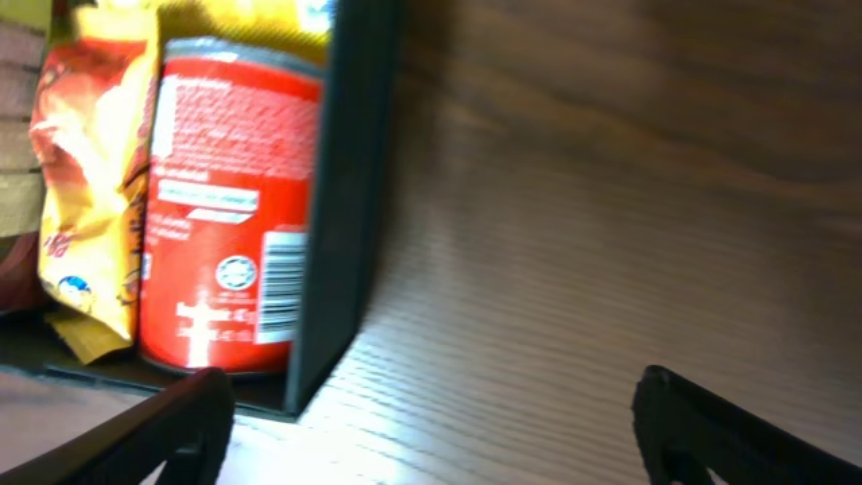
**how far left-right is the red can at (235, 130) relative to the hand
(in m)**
Left: 0.057 metres

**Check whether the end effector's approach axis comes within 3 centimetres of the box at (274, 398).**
Nope

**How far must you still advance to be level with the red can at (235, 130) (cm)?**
5.9 centimetres

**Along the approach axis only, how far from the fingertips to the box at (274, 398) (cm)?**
2.7 centimetres

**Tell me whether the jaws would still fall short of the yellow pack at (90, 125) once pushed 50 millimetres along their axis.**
Yep

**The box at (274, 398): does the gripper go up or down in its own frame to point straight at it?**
Down

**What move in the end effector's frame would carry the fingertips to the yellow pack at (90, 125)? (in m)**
Left: 0.105 metres; up: 0.048 metres; forward: 0.065 metres

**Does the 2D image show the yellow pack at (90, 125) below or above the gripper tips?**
Above

